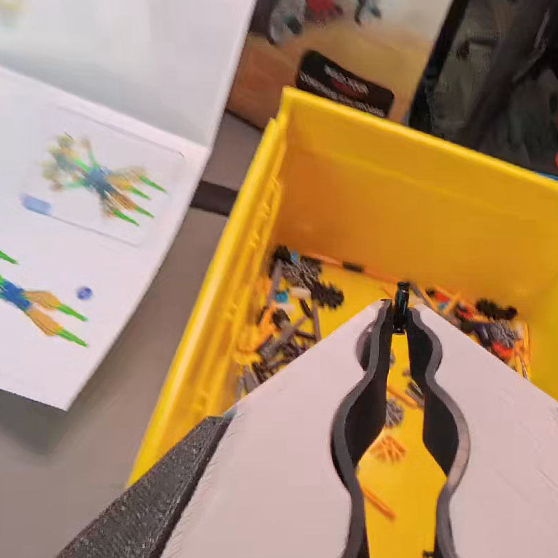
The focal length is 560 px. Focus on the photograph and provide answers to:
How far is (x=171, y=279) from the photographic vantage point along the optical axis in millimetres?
357

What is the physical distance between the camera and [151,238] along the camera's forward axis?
0.987 ft

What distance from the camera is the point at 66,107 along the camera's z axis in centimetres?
31.8

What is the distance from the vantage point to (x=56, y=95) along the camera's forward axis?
0.318 meters

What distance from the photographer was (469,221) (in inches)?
13.65
